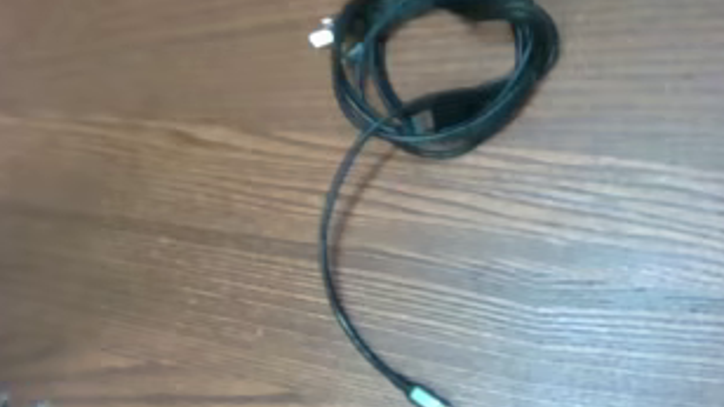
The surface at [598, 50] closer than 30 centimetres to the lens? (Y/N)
N.
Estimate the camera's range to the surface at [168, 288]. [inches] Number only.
20.4
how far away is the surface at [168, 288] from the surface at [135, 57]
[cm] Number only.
18.4
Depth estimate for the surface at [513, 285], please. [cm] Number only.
44.0
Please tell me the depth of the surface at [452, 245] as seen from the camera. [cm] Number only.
45.9
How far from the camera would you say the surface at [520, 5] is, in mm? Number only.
455
